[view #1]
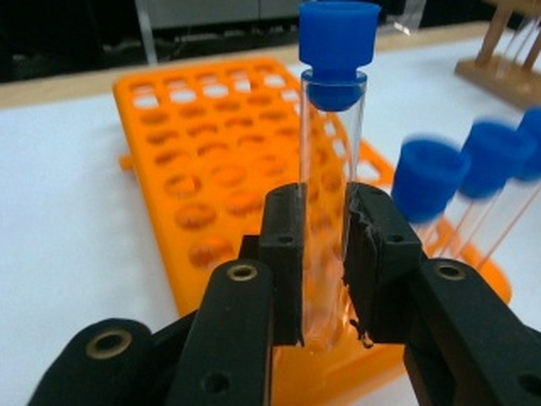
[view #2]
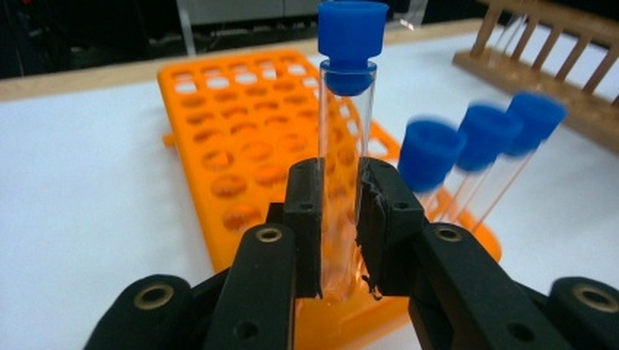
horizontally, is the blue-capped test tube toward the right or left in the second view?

Right

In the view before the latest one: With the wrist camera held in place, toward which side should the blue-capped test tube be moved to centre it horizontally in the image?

Left

